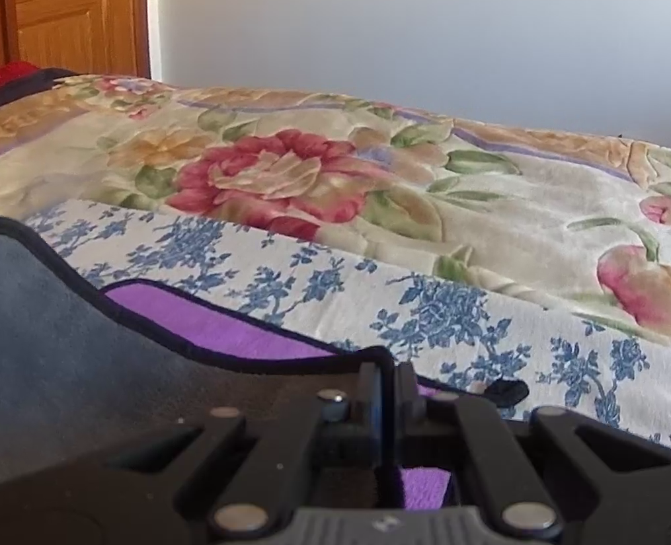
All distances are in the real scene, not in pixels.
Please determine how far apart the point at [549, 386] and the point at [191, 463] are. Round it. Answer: 26 cm
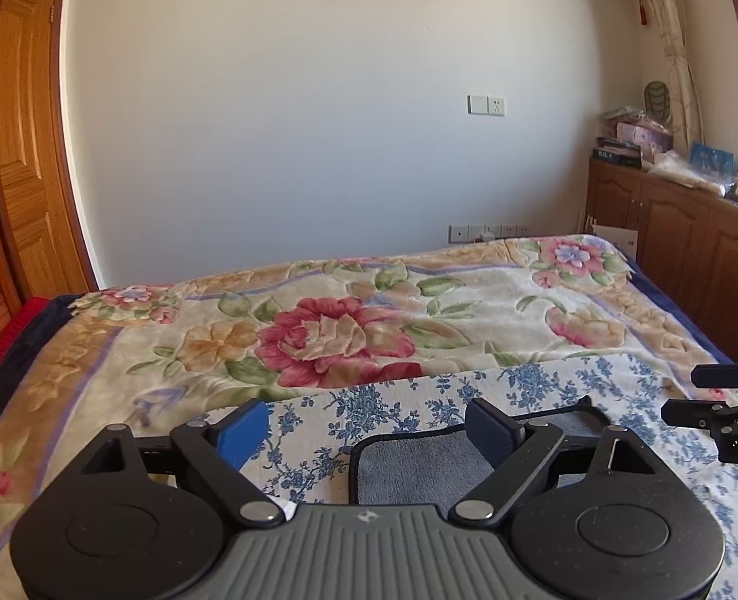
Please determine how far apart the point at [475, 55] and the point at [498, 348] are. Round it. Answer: 134 cm
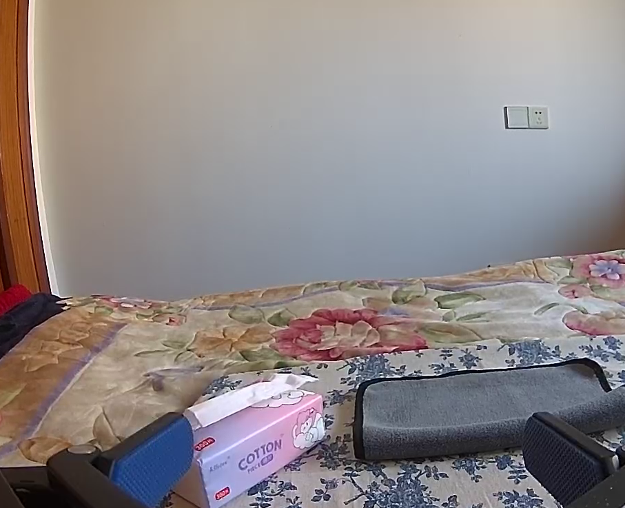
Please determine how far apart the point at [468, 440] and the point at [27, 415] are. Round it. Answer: 56 cm
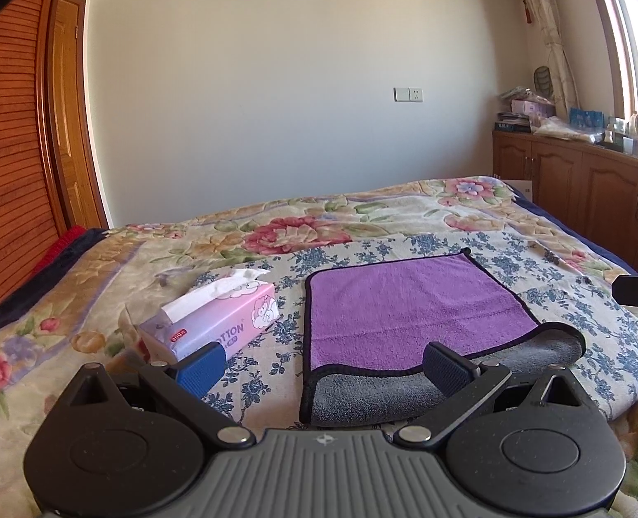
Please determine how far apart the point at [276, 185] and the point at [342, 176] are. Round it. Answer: 38 cm
